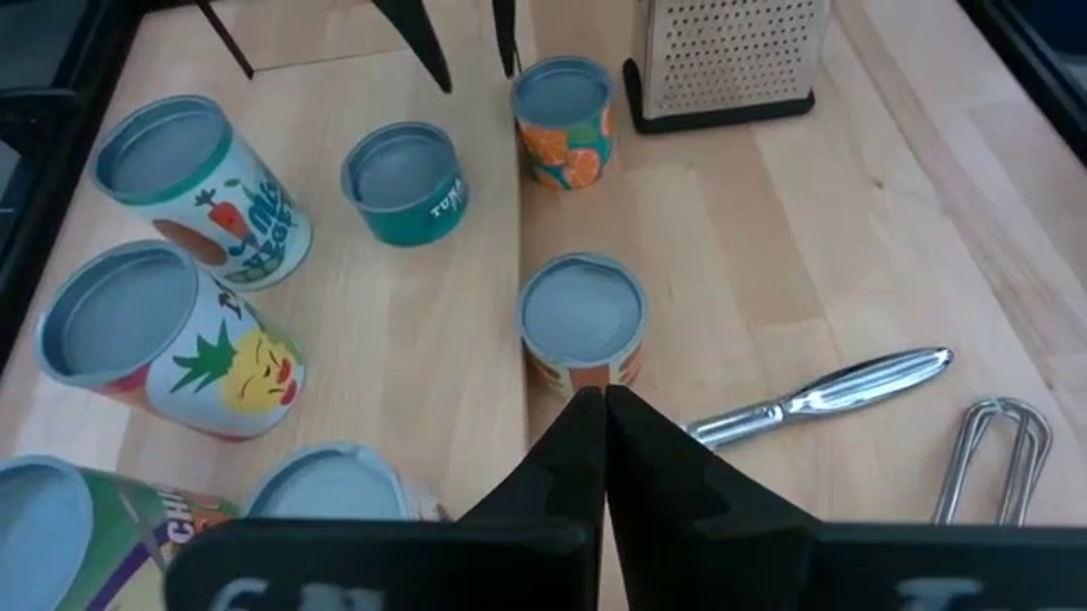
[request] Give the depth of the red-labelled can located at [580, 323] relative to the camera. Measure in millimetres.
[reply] 276 mm.
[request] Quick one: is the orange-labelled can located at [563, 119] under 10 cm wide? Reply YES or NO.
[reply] YES.
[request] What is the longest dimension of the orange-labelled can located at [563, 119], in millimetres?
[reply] 85 mm.
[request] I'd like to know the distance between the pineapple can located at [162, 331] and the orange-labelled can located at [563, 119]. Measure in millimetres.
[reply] 244 mm.
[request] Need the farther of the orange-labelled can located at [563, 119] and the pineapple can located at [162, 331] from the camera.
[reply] The orange-labelled can.
